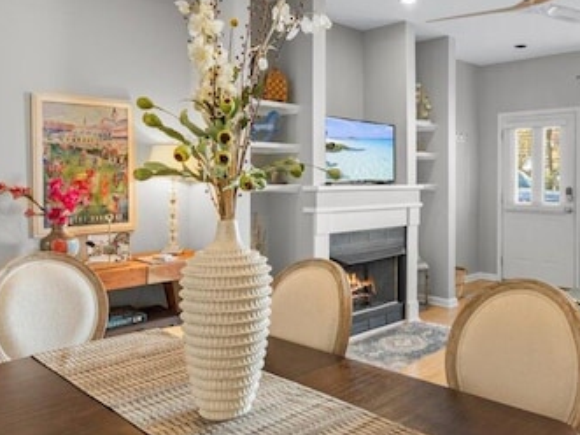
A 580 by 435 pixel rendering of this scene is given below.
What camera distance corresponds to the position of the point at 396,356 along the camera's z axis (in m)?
3.99

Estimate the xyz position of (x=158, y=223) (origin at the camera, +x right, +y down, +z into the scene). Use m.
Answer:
(-0.87, 0.03, 3.92)

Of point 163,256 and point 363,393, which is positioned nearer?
point 363,393

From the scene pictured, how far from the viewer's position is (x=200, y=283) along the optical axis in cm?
123

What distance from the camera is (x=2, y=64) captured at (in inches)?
129

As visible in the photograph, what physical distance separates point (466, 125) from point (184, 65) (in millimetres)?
3800

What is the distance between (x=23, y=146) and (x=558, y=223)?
17.1 feet

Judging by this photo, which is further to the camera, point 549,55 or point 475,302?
point 549,55

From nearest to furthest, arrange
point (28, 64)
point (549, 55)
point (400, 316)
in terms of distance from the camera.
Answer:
point (28, 64), point (400, 316), point (549, 55)

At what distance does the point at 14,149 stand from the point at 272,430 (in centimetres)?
272

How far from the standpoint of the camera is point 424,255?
18.3 feet

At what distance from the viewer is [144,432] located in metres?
1.26

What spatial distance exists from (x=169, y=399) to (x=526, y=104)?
5.85m

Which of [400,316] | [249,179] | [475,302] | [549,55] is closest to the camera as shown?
[249,179]

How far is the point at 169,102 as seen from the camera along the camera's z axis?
3.93 meters

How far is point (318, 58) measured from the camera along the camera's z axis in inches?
163

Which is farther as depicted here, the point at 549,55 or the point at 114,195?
the point at 549,55

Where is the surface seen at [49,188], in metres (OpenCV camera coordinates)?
(-1.36, -0.18, 3.43)

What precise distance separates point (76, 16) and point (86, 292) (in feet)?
6.78

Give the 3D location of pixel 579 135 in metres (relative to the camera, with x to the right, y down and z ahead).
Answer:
(3.15, -0.88, 5.58)

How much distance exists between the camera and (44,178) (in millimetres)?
3426

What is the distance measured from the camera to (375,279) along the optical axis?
4818mm

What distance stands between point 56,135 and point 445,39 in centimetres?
366
